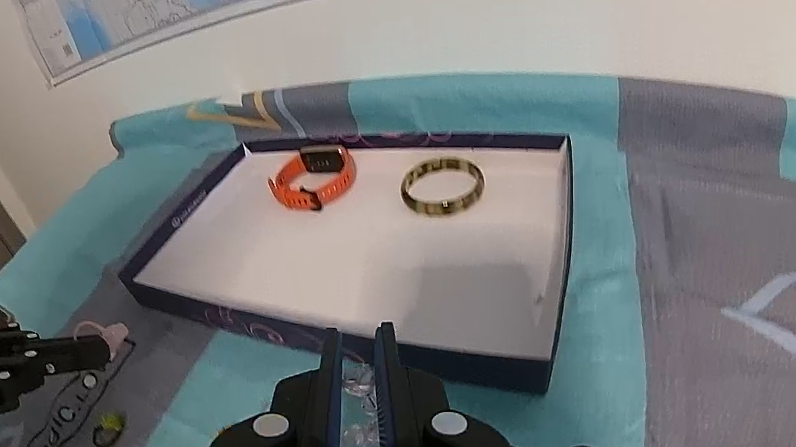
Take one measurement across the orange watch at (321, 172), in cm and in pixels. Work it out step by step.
Actual size: about 6.9 cm
Edges: (284, 205), (346, 150)
Apparent size = sqrt((346 - 284)^2 + (205 - 150)^2) = 83 px
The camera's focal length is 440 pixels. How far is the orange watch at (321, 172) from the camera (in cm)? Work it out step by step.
Distance from the camera = focal length * actual size / apparent size = 440 * 6.9 / 83 = 36.6 cm
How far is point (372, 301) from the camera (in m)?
0.259
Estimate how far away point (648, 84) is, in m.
0.295
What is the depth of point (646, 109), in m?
0.300
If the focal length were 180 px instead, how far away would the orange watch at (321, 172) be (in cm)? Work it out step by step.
Distance from the camera = focal length * actual size / apparent size = 180 * 6.9 / 83 = 15.0 cm
